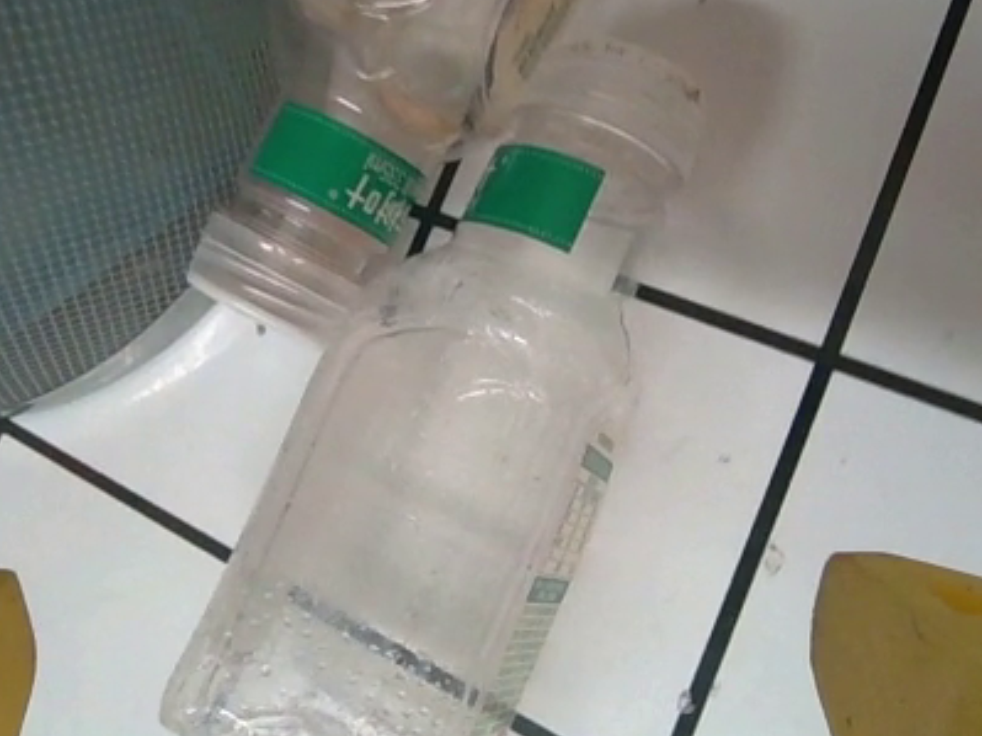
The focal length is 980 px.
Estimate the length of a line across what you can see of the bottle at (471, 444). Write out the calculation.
Physical size ≈ 6.1 cm
Edges: (316, 371), (596, 503)
Size in pixels = sqrt((596 - 316)^2 + (503 - 371)^2) = 310 px
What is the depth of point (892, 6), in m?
0.224
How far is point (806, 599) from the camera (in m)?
0.200
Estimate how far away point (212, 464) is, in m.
0.256
